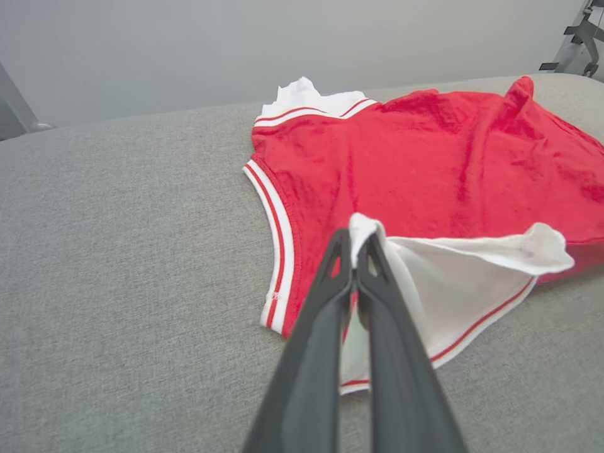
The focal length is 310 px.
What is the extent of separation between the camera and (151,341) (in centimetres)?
20.6

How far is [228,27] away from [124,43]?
0.17 meters

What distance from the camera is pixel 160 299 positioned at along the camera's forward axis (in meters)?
0.22

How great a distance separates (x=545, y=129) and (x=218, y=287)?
40.9 centimetres

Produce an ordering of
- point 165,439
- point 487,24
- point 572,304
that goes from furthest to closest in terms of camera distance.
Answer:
point 487,24 → point 572,304 → point 165,439

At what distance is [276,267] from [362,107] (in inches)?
9.25

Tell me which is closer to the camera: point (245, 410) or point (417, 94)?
point (245, 410)

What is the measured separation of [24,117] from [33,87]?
70 mm

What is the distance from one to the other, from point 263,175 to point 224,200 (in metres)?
0.04

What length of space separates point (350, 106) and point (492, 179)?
18.7cm

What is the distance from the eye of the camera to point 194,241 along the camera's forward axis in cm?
25.1

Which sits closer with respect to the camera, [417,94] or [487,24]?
[417,94]

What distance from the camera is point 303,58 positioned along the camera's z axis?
0.59 meters

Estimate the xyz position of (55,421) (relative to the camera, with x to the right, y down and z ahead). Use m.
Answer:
(-0.136, 0.108, 0.182)

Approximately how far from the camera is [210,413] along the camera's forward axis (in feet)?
0.60

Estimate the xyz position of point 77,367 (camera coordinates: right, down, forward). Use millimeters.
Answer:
(-134, 84, 198)

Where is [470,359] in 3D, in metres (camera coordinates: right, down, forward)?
(0.112, 0.089, 0.192)

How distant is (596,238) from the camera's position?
0.735 ft

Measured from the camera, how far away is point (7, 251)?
10.04 inches

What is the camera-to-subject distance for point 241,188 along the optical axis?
11.26 inches

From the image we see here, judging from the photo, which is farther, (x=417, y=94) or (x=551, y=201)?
(x=417, y=94)

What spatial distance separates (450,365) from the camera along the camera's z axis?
7.51 inches

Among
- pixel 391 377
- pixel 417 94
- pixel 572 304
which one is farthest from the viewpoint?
pixel 417 94
